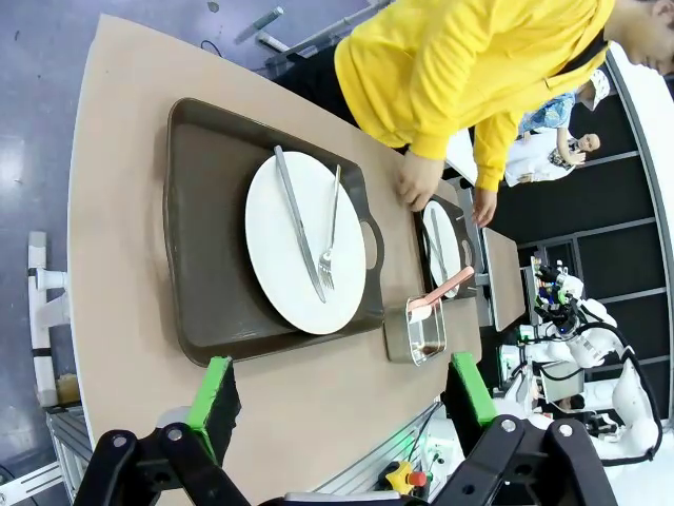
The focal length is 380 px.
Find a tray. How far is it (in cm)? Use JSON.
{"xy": [225, 315], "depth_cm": 40.6}
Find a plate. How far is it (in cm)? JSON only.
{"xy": [279, 268], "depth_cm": 46.8}
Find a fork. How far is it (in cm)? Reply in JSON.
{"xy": [326, 258], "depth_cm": 55.4}
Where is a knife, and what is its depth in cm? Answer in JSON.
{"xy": [281, 166], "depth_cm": 48.8}
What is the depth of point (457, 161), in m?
1.400
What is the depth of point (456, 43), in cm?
59.5
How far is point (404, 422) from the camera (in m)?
0.693
